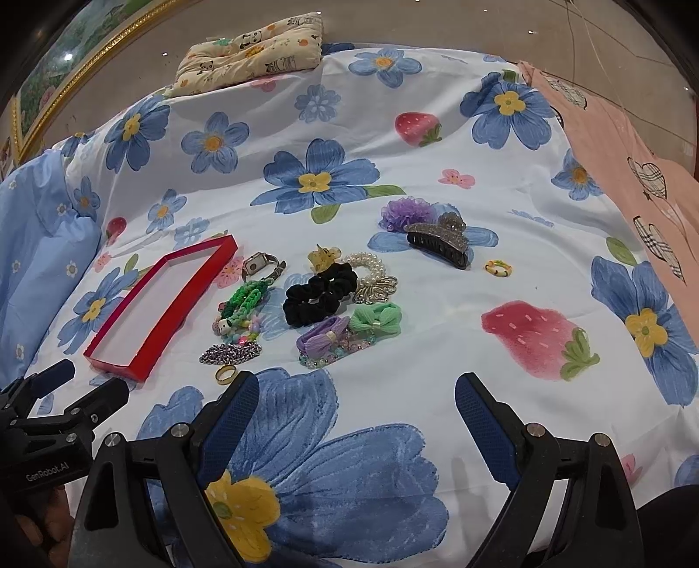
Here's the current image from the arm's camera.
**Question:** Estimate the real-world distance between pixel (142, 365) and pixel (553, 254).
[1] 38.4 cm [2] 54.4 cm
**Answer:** [2] 54.4 cm

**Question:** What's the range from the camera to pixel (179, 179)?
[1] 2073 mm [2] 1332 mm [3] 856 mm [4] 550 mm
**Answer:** [4] 550 mm

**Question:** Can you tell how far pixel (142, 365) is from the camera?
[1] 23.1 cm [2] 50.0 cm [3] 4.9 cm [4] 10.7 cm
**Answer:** [1] 23.1 cm

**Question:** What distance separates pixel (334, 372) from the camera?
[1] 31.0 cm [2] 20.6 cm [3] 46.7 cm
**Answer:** [2] 20.6 cm

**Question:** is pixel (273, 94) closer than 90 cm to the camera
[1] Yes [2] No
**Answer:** [1] Yes

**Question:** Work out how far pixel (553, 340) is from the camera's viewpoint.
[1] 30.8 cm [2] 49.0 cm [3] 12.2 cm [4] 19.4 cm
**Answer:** [4] 19.4 cm

